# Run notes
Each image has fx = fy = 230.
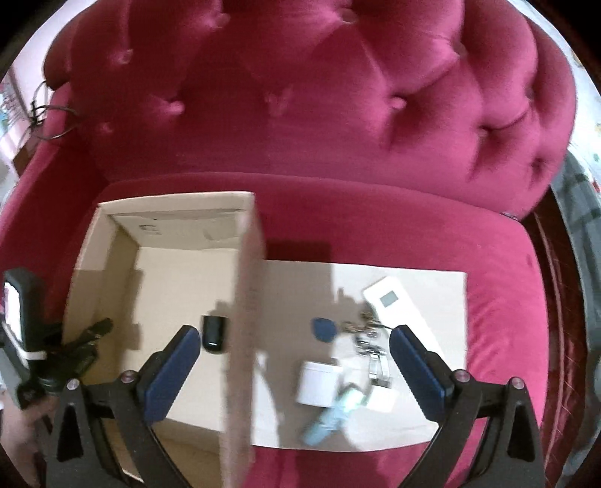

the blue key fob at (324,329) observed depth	0.274 metres.
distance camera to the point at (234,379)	0.164 metres.
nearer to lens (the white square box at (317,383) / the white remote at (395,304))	The white square box.
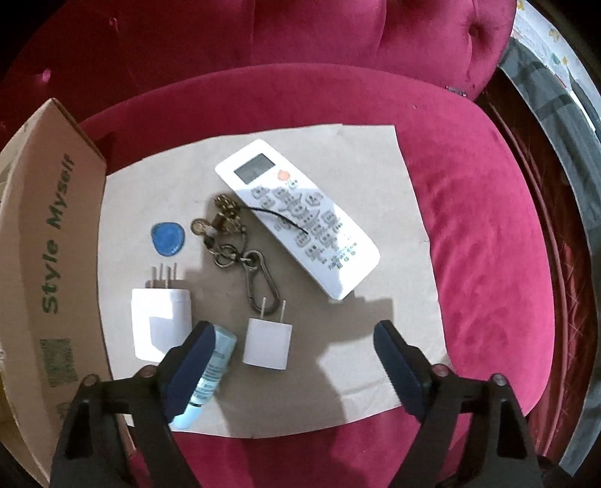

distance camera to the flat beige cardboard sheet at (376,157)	0.186 metres.
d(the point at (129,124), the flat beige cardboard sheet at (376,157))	0.292 metres.
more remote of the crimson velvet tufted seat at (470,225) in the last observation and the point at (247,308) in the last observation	The crimson velvet tufted seat at (470,225) in the last observation.
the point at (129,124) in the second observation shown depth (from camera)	0.194 metres.
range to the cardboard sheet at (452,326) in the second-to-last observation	0.266 metres.
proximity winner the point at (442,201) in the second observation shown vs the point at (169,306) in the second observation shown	The point at (169,306) in the second observation shown.
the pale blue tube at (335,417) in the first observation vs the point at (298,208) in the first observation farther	The point at (298,208) in the first observation.
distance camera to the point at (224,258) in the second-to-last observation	0.312 metres.
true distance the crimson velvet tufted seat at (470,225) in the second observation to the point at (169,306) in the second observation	0.279 metres.
